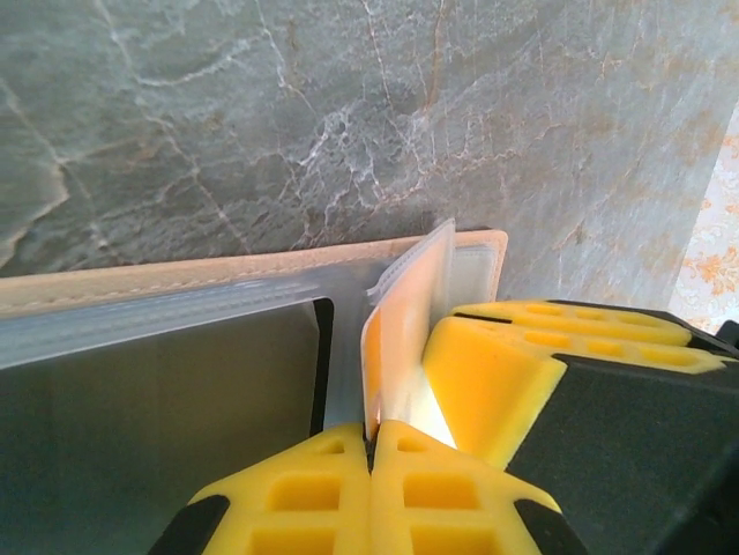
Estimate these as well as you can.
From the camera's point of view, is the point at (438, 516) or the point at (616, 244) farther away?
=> The point at (616, 244)
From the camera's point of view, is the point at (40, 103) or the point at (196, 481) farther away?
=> The point at (196, 481)
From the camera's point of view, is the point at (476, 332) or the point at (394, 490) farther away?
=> The point at (476, 332)
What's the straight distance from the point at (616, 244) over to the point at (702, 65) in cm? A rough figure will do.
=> Roughly 13 cm
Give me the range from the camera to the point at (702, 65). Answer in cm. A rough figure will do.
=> Roughly 29 cm
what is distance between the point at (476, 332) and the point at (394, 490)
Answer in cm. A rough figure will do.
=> Roughly 5 cm
